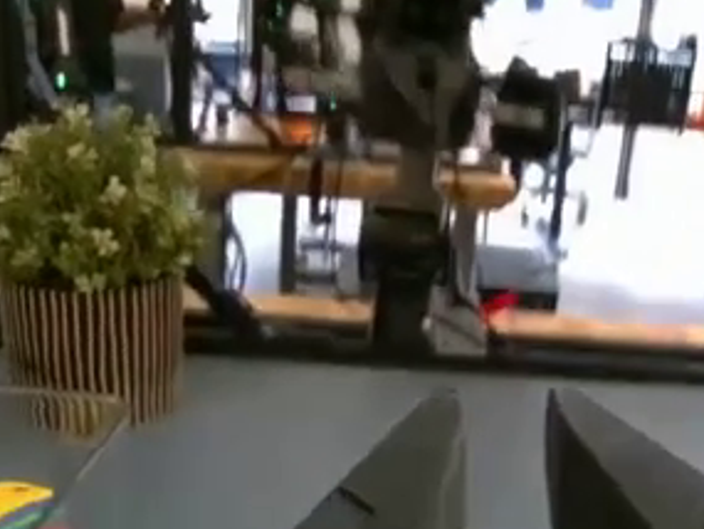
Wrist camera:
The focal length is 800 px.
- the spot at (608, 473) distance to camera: 3 in
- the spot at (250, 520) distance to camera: 19 in
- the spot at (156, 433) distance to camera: 22 in
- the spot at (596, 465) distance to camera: 3 in
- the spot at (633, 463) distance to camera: 3 in
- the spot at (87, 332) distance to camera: 22 in
